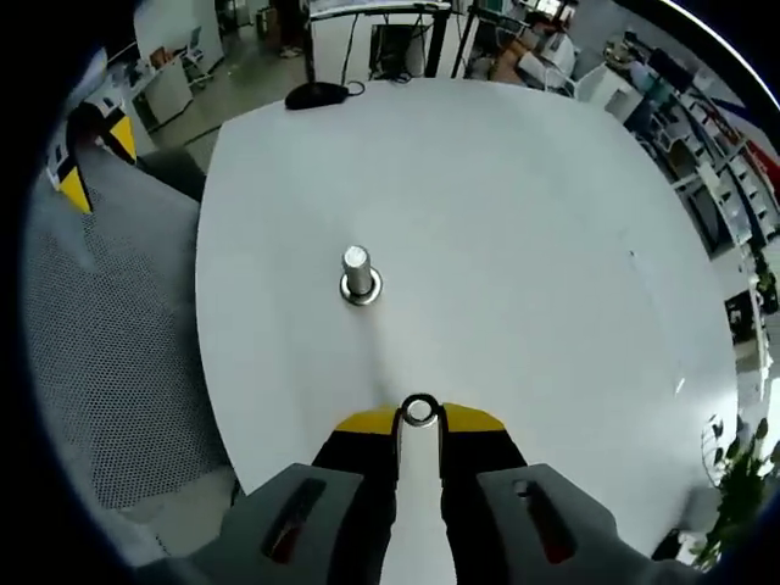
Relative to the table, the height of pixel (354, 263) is seven centimetres.
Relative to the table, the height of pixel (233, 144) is zero centimetres.
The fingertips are eight centimetres off the table.
